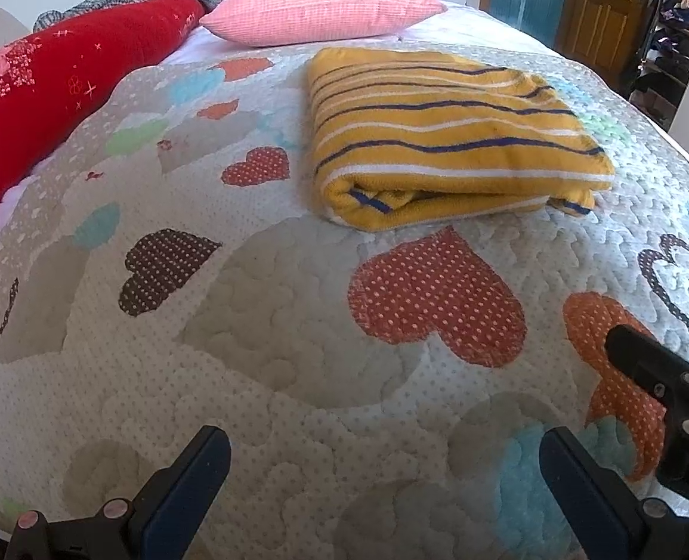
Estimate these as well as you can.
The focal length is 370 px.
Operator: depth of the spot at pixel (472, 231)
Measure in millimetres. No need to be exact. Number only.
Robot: 216
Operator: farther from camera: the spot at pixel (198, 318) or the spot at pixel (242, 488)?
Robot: spot at pixel (198, 318)
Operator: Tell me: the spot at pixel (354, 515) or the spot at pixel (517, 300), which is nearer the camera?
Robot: spot at pixel (354, 515)
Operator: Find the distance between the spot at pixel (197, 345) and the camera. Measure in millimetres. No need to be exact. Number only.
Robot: 169
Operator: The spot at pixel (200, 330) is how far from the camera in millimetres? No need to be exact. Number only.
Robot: 174
